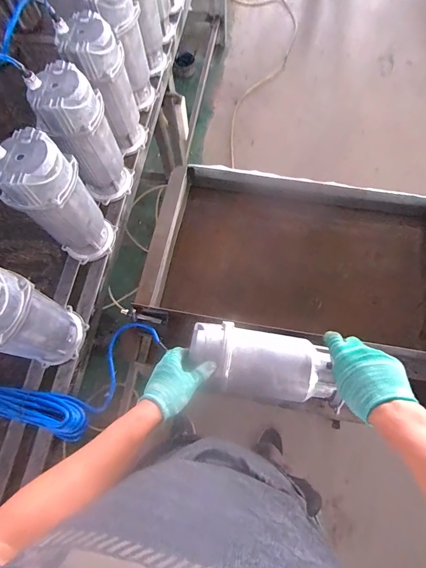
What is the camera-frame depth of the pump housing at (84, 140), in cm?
75.5
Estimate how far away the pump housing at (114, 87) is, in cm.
80.9
